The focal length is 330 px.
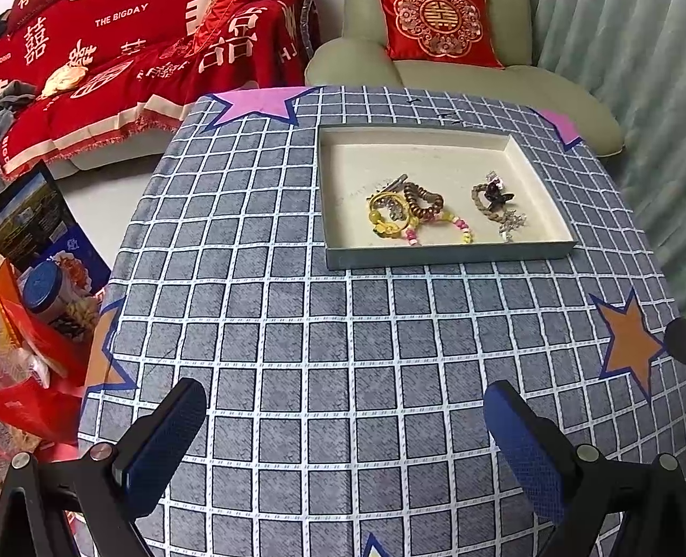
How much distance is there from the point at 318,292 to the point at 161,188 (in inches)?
10.51

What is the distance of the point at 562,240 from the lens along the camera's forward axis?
0.31 m

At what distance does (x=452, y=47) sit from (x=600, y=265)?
2.972 feet

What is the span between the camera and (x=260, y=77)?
2.700 ft

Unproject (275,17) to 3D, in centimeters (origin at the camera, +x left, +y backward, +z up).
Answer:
(18.7, -69.9, 72.6)

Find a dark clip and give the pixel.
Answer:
(499,196)

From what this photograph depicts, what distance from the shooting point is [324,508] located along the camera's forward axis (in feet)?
0.69

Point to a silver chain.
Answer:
(512, 225)

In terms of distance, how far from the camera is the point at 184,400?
0.08 metres

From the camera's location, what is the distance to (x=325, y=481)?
22.3 centimetres

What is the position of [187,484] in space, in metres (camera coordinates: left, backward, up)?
(0.128, -0.212, -0.168)

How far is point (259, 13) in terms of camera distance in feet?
2.22

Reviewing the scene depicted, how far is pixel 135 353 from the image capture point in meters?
0.27

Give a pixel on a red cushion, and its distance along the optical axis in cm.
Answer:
(434, 20), 81.6 cm

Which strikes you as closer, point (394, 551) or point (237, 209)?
point (394, 551)

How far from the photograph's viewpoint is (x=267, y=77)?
818 mm

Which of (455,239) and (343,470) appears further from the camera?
(455,239)

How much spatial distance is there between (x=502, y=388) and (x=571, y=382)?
0.26m

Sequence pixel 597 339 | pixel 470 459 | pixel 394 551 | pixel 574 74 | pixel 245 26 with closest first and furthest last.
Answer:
pixel 394 551
pixel 470 459
pixel 597 339
pixel 245 26
pixel 574 74

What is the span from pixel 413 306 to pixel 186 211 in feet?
0.93

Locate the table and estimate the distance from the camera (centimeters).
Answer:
(286, 348), 28.1 centimeters
